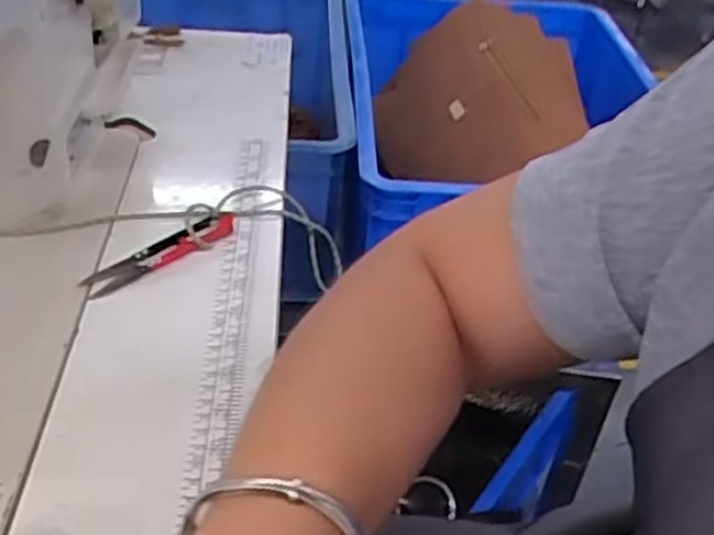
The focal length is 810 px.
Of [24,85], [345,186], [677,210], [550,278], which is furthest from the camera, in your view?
[345,186]

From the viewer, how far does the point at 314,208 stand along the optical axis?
83.2 centimetres

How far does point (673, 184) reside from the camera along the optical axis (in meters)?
0.297

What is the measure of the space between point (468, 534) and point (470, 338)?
258 millimetres

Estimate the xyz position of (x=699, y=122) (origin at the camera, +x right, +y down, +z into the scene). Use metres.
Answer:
(0.123, -0.052, 0.295)

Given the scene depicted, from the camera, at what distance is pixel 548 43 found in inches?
38.28

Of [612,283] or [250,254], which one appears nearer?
[612,283]

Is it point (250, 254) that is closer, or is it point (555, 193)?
point (555, 193)

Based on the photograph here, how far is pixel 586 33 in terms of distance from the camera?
1099mm

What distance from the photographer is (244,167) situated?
1.967 ft

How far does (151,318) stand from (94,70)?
23.5cm

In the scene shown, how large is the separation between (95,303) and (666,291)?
314mm

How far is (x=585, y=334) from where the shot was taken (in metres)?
0.329

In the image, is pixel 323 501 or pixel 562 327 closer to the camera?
pixel 323 501

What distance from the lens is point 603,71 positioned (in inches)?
40.14

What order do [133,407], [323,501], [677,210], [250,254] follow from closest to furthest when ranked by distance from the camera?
[323,501], [677,210], [133,407], [250,254]

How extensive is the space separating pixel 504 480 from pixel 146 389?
582 millimetres

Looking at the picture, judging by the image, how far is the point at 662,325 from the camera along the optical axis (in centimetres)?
29.8

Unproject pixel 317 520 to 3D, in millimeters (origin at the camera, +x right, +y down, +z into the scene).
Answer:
(-12, 78, 250)

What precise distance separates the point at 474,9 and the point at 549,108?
0.698ft

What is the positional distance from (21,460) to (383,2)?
862mm

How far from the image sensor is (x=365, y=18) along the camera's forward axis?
1.044 metres

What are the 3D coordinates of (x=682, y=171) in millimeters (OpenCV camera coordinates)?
(117, -35, 296)
